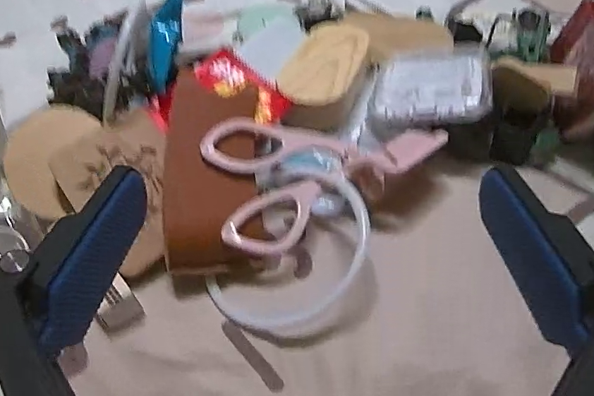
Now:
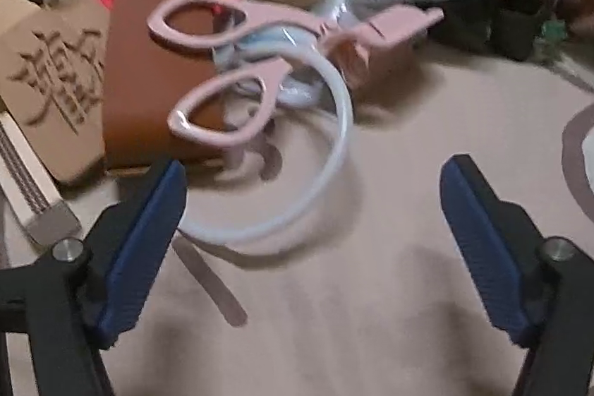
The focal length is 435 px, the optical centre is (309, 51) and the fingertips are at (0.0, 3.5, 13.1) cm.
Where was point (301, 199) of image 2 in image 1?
[329, 293]
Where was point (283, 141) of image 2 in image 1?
[313, 245]
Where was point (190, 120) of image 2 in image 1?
[239, 231]
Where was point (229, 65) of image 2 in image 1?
[269, 185]
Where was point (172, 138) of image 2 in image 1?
[224, 246]
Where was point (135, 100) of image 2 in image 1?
[191, 213]
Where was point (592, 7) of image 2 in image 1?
[584, 113]
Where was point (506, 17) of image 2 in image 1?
[505, 130]
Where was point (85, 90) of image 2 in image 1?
[145, 200]
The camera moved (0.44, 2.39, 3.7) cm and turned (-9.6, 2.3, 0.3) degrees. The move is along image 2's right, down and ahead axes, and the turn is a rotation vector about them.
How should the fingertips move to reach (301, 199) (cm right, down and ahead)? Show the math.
In image 1: (329, 293)
Lens distortion: too large to triangulate
Estimated depth ≈ 13.7 cm
Right of the camera = (x - centre x) * depth / focal length = (301 - 309) * 13.7 / 435 = -0.3 cm
Down from the camera = (y - centre y) * depth / focal length = (199 - 51) * 13.7 / 435 = 4.7 cm
Offset = (right, down, depth) - fingertips = (-0.3, 4.7, 13.7) - (0.0, 3.5, 13.1) = (-0.3, 1.2, 0.6) cm
If I closed now, would that point be between the fingertips? maybe
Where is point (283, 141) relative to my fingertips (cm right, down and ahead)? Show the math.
In image 1: (313, 245)
Lens distortion: too large to triangulate
Estimated depth ≈ 17.2 cm
Right of the camera = (x - centre x) * depth / focal length = (283 - 309) * 17.2 / 435 = -1.0 cm
Down from the camera = (y - centre y) * depth / focal length = (141 - 51) * 17.2 / 435 = 3.6 cm
Offset = (right, down, depth) - fingertips = (-1.0, 3.6, 17.2) - (0.0, 3.5, 13.1) = (-1.0, 0.1, 4.1) cm
If I closed now, would that point be between the fingertips? no
